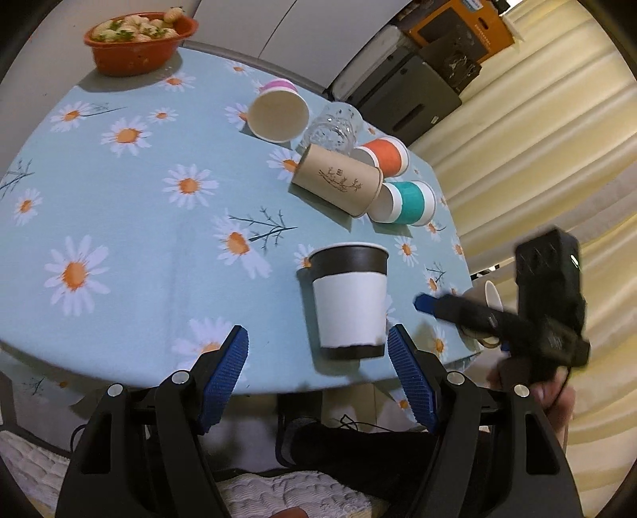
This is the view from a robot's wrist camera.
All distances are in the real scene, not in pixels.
Straight-line distance, the spot at <351, 222> to the spot at <307, 411>: 0.47 metres.
From where the picture was taken, the spot at <482, 328> is about 0.12 metres away.
Between the spot at <203, 203> and the spot at <351, 222>, the nearer to the camera turns out to be the spot at <203, 203>.
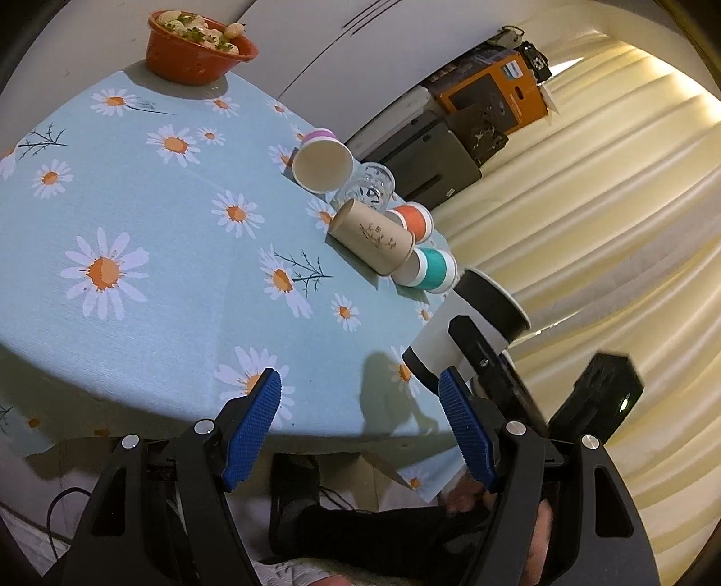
Straight-line distance, the spot at <341, 540> to the spot at <281, 368>: 0.39 metres.
From where the picture was taken, the spot at <332, 376> is about 0.23 metres away.
Between the spot at <449, 378> and the spot at <217, 109>, the nearer to the camera turns out to be the spot at <449, 378>.
